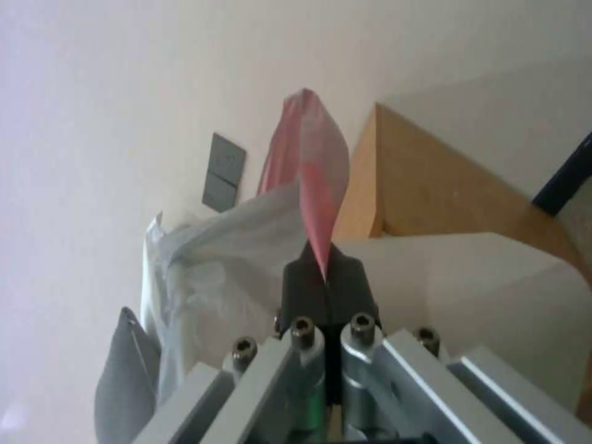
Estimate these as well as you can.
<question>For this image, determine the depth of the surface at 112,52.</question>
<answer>Maybe 71.2 cm.</answer>
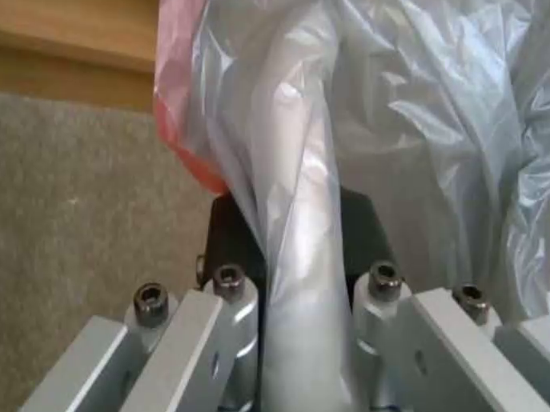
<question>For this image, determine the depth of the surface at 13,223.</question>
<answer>Maybe 34.0 cm.</answer>
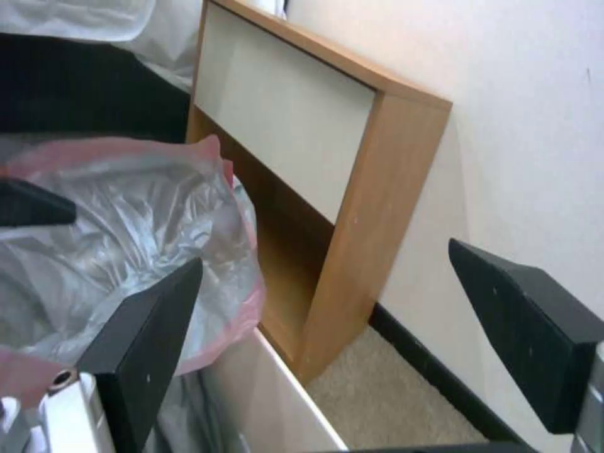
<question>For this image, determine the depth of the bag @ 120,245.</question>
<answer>Maybe 25.8 cm.</answer>
